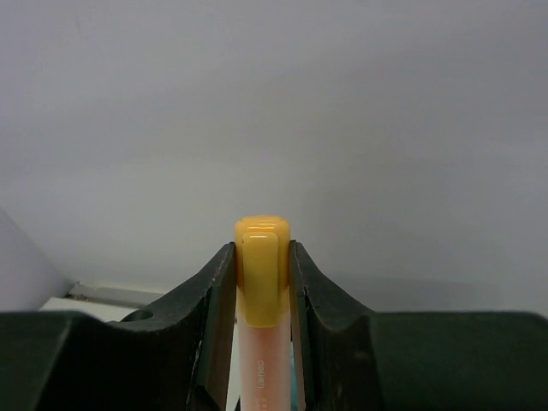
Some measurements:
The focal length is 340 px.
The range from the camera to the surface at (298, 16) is 22.3 centimetres.
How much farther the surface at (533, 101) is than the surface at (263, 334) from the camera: 6.2 centimetres.
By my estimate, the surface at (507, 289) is 31.2 centimetres from the camera.
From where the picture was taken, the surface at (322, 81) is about 24.5 centimetres away.
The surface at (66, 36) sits 29.0 centimetres from the camera.
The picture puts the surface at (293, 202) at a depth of 32.8 centimetres.
